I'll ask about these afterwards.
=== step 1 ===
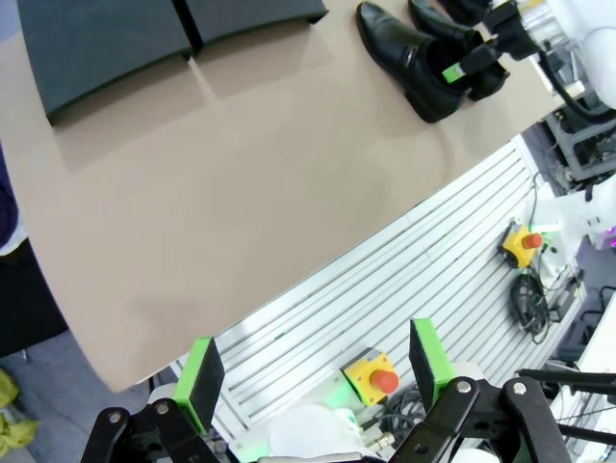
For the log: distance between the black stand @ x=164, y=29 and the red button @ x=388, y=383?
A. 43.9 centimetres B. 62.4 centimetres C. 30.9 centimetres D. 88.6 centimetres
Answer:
B
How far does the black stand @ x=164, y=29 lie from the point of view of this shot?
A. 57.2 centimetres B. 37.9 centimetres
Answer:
B
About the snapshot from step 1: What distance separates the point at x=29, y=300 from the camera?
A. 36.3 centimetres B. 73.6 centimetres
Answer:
B
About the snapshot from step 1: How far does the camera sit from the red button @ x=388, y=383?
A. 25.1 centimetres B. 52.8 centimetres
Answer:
B
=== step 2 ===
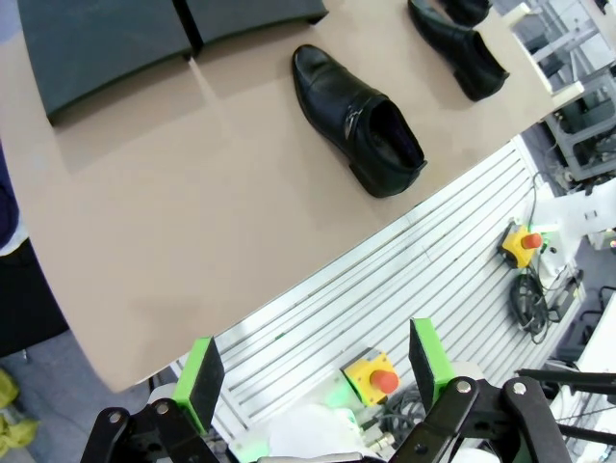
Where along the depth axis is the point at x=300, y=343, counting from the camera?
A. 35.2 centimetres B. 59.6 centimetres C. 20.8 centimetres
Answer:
B
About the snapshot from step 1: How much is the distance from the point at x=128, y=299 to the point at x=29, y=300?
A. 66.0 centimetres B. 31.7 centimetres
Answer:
A
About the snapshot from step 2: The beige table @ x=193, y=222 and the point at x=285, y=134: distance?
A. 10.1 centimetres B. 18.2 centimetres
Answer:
B
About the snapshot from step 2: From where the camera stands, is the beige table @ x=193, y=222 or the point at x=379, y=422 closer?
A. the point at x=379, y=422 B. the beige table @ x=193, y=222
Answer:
B
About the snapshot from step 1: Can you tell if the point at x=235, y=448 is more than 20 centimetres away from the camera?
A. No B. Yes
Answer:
B
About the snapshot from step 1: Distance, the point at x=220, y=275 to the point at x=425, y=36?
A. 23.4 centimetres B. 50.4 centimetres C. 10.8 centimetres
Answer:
B
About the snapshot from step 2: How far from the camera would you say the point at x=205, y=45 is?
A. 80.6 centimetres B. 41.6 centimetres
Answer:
B
